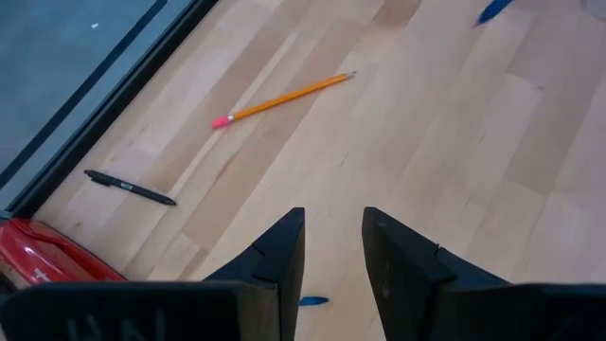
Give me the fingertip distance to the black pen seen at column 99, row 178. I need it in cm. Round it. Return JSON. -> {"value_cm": 41}
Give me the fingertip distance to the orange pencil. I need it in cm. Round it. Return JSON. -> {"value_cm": 34}
